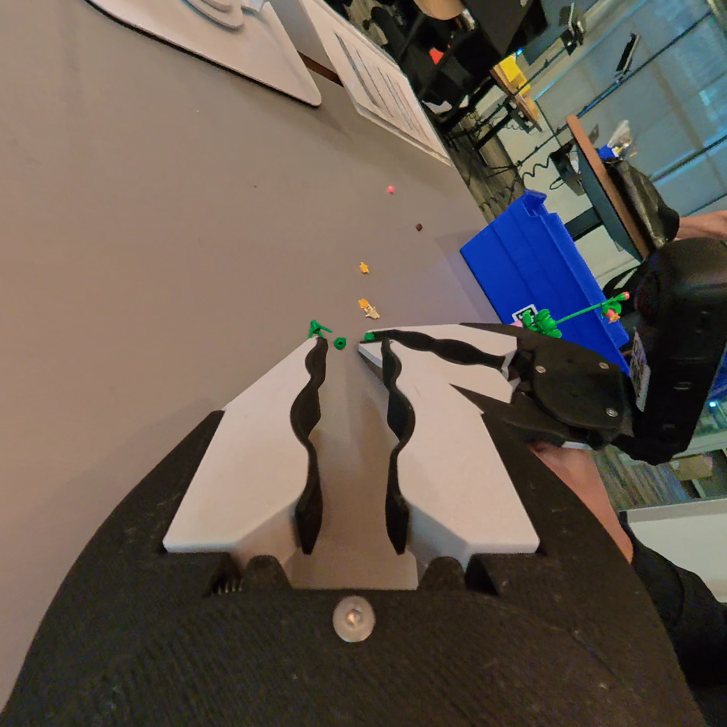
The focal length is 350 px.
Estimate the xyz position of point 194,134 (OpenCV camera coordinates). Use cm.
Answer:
(-10.6, -14.2, 22.6)

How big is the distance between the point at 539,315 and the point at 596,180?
145.8 cm

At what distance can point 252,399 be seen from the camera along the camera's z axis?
3.88 inches

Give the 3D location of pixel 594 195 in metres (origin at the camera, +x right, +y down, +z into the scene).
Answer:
(0.954, -0.688, 1.503)

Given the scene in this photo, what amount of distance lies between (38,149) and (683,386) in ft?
1.01

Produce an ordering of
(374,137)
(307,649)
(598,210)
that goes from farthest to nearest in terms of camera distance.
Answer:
(598,210) > (374,137) > (307,649)

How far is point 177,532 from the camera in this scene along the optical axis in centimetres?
6.3

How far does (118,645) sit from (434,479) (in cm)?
5.9

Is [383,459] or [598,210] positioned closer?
[383,459]

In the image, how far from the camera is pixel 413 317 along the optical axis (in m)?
0.33

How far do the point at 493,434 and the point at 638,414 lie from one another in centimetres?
15.4

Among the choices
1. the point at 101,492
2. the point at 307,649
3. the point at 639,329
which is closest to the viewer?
the point at 307,649

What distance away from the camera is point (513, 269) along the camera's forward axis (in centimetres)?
46.4

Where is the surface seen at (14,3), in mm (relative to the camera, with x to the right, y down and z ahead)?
(-169, -173, 177)

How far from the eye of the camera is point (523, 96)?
3.98 meters

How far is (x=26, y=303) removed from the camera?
0.417ft

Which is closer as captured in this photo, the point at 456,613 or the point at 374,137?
the point at 456,613

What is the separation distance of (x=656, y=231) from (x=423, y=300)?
1482 millimetres

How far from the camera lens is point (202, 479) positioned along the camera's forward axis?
74 mm

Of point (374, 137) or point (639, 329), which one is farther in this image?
point (374, 137)

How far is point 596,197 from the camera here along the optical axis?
58.55 inches

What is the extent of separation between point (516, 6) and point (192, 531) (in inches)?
19.20

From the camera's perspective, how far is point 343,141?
379 mm
